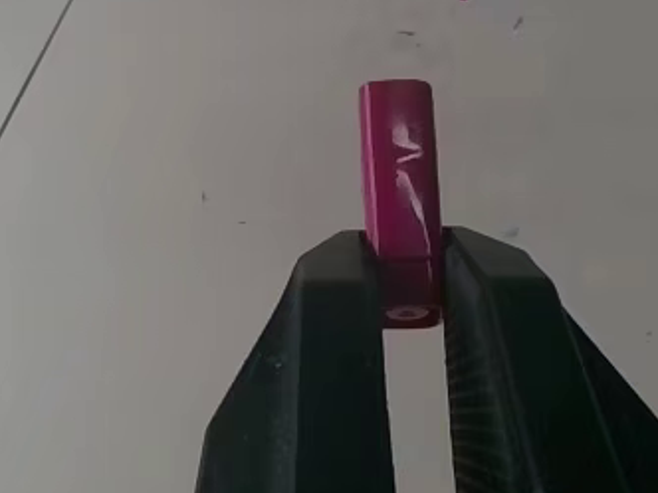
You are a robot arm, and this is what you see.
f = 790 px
Give me the direct distance from the spot at (78, 161) to the spot at (460, 72).
(1) 12 cm (2) 25 cm
(1)
Need to know how much deeper the spot at (92, 272) is than the spot at (294, 396).
(1) 15 cm (2) 2 cm (3) 8 cm (4) 4 cm
(1)
I'd like to know the distance between the spot at (30, 191) and the spot at (12, 48).
(1) 16 cm (2) 29 cm (3) 9 cm
(3)
How much distance lies between the spot at (294, 396) and the spot at (92, 272), point to point?
(1) 11 cm (2) 17 cm (3) 25 cm (4) 37 cm
(2)
Say the depth of the spot at (460, 72).
(1) 100 cm (2) 47 cm (3) 22 cm (4) 214 cm
(3)
quick check: the spot at (78, 161) or the spot at (12, 48) closer to cam?
(1) the spot at (12, 48) (2) the spot at (78, 161)
(2)
I want to know how far the spot at (30, 191) is from the camera.
(1) 55 cm (2) 25 cm
(2)
What's the camera's distance to the spot at (113, 48)?
(1) 28 cm (2) 56 cm (3) 14 cm (4) 111 cm
(1)
